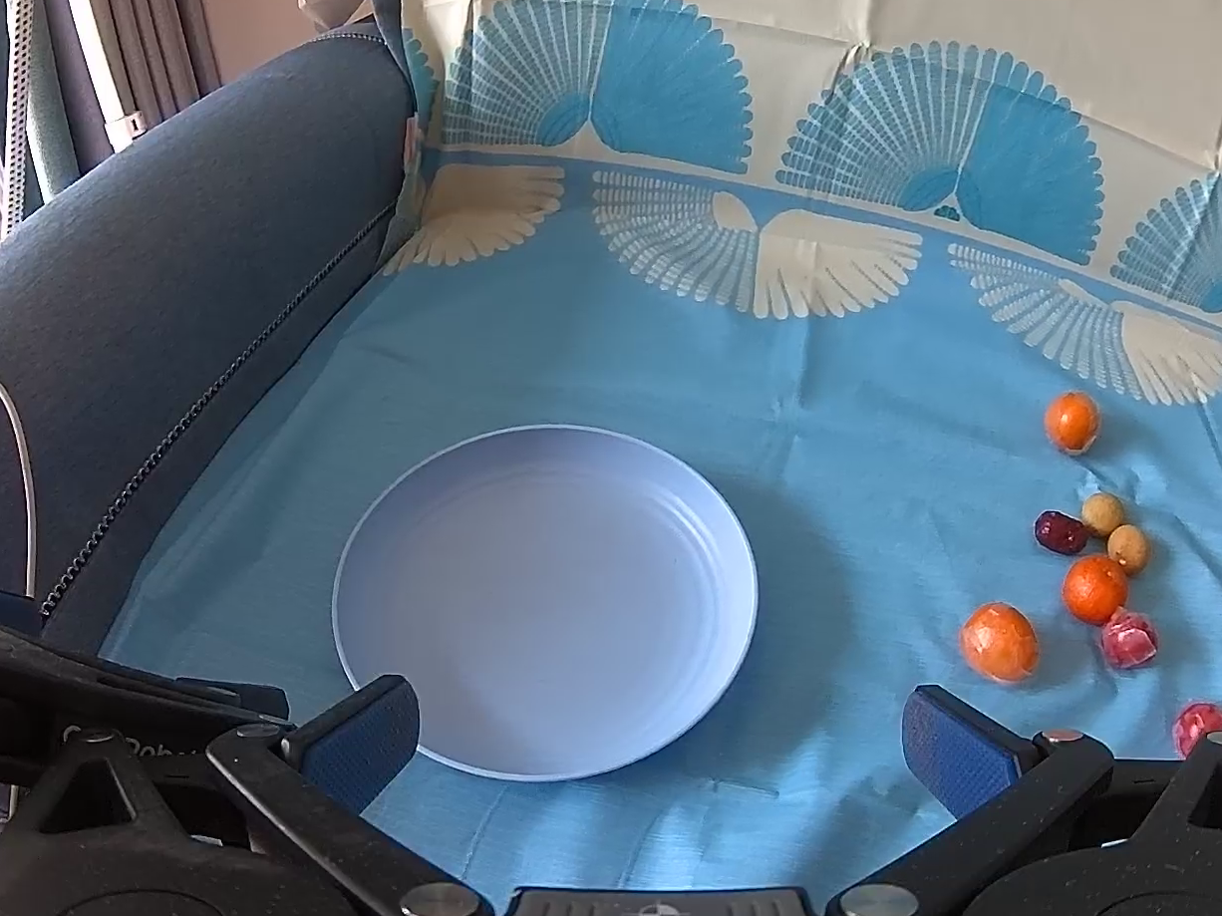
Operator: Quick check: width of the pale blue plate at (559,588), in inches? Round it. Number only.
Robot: 8
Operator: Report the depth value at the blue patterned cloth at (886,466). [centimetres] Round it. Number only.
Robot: 42
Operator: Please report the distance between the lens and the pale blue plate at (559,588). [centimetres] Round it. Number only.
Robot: 35
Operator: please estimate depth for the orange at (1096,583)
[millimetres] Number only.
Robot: 339
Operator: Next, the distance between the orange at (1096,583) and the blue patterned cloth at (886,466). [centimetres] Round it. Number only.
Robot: 14
